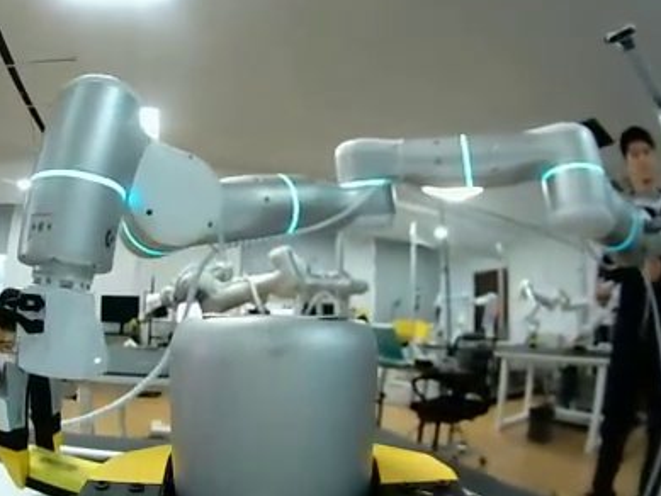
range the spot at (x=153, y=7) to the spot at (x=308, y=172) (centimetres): 268
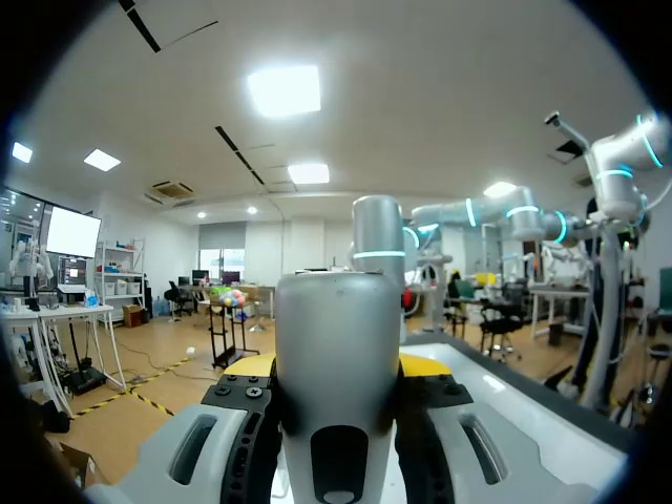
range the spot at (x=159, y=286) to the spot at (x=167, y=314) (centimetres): 73
